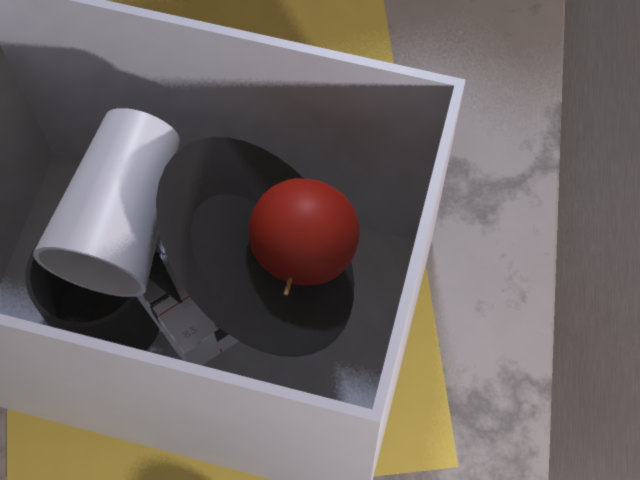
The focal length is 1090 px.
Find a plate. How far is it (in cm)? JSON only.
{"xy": [223, 255], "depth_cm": 63.3}
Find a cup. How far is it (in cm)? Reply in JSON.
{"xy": [111, 207], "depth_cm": 60.7}
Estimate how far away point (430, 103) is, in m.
0.626
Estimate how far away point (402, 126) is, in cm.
65.8
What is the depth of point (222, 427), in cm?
62.9
